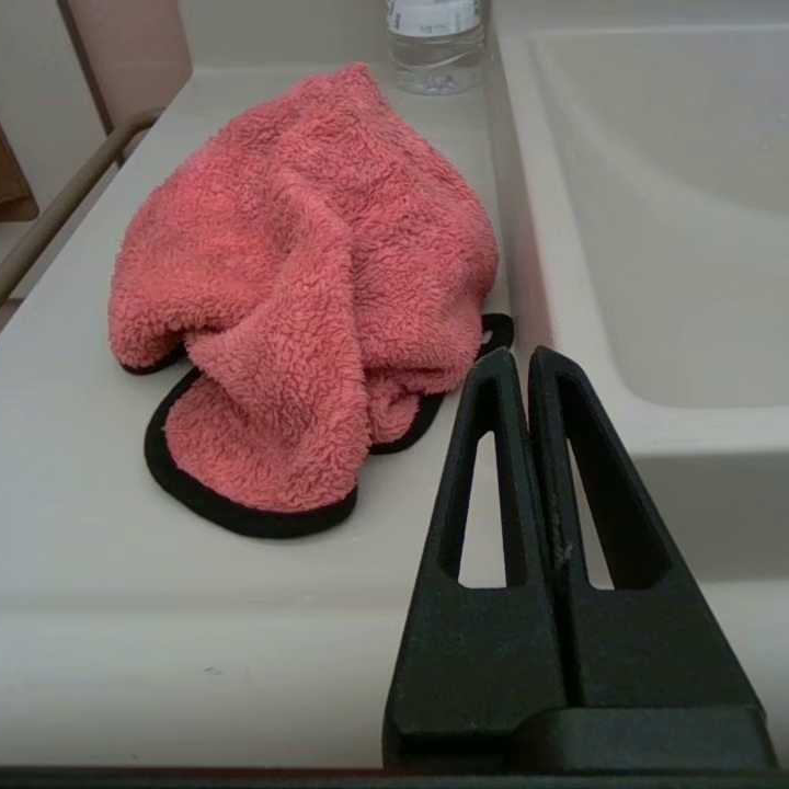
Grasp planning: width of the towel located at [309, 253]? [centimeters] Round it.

15

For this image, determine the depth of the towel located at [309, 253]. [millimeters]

215

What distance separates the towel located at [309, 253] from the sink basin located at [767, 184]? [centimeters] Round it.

37

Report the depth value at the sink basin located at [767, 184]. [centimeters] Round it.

46

